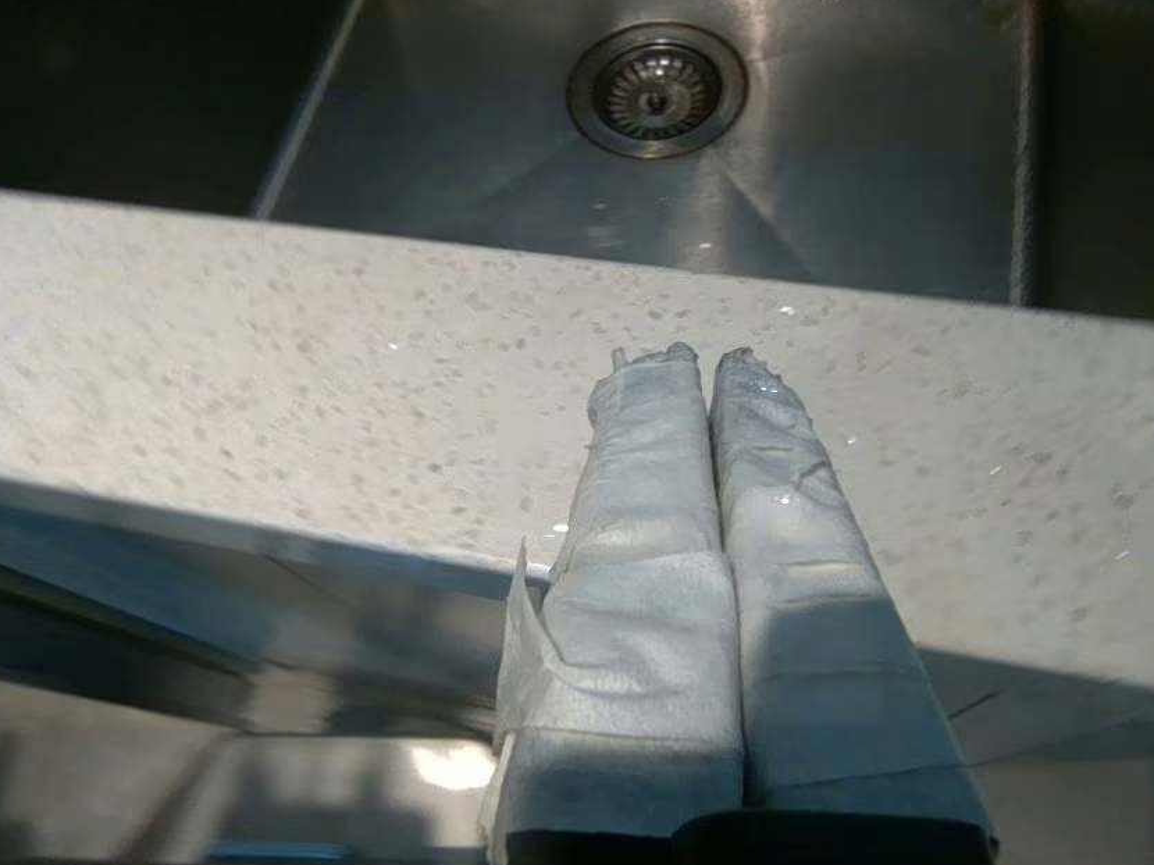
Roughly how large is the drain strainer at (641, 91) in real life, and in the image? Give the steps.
True size ≈ 12.2 cm
Edge pixels: (567, 91), (744, 91)
Size in the image = 744 - 567 = 177 px
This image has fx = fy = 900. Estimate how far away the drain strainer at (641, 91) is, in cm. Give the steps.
Distance from the camera = focal length · true size / size in the image = 900 · 12.2 / 177 = 62.0 cm
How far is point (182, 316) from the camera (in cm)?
28.6
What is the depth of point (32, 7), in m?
0.42
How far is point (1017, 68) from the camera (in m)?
0.59
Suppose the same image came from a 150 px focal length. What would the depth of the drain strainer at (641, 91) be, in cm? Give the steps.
Distance from the camera = focal length · true size / size in the image = 150 · 12.2 / 177 = 10.3 cm
